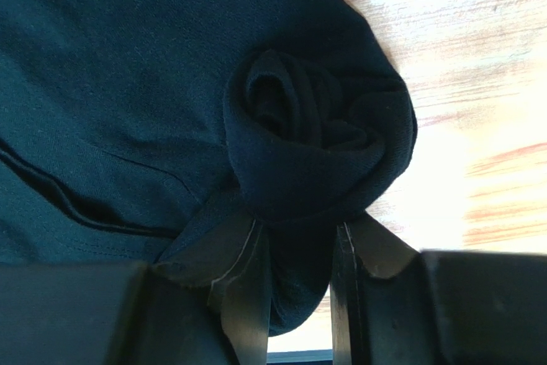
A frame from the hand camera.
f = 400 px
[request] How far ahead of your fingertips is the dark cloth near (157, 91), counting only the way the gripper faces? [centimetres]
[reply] 1.8 cm
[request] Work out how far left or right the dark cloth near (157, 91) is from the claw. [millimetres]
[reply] 48 mm left
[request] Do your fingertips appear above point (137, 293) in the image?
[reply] yes
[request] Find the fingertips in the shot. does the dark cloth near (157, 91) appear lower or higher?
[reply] higher
